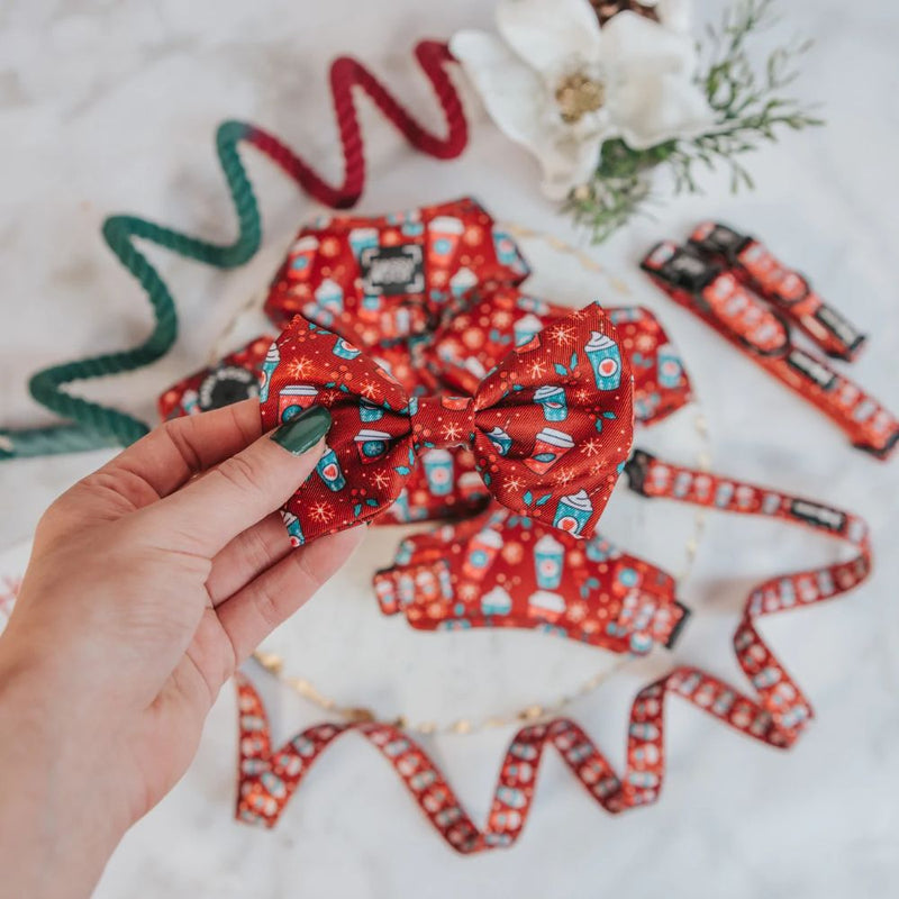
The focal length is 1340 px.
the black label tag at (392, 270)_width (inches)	1.0
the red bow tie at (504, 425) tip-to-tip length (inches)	4.8
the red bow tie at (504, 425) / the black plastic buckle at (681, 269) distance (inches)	6.6
